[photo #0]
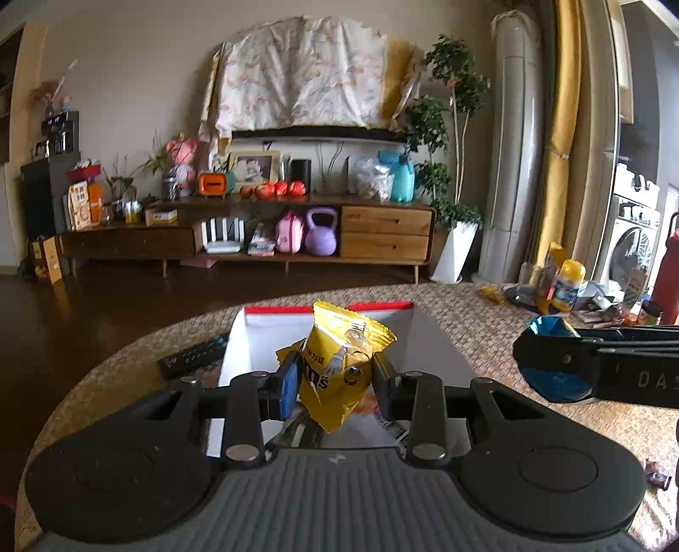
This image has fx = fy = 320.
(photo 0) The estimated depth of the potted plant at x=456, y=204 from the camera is 1.66 metres.
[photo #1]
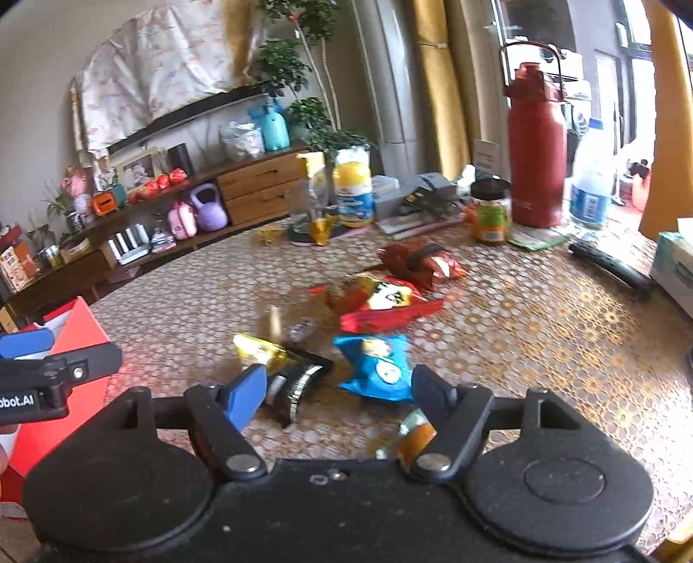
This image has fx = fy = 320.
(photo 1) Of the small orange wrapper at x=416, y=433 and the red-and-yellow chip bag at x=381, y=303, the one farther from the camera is the red-and-yellow chip bag.
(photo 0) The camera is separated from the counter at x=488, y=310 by 0.58 metres.
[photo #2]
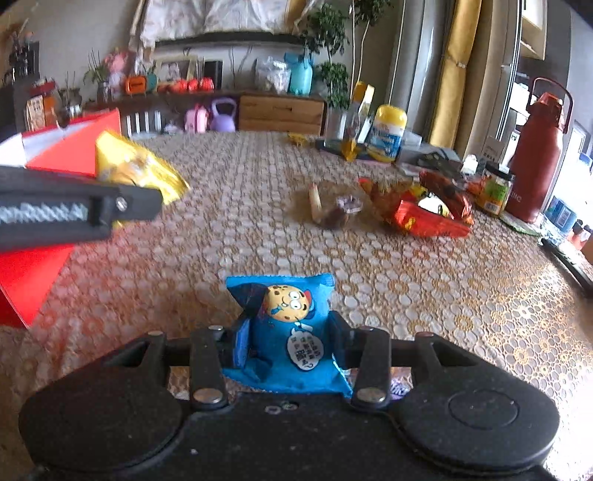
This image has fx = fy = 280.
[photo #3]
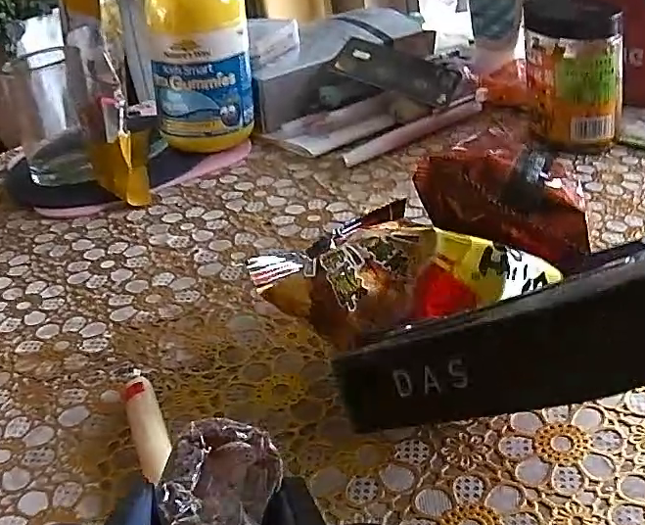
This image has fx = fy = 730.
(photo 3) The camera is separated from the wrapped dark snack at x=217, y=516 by 0.12 metres.
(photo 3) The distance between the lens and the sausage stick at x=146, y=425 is 0.23 metres.
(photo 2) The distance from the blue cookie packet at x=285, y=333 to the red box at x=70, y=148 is 0.25 metres.
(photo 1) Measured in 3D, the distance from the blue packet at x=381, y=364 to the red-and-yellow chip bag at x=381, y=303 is 0.07 metres.
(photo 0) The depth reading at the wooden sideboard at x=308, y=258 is 1.72 metres.
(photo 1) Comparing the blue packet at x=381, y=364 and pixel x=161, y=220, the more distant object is pixel x=161, y=220.
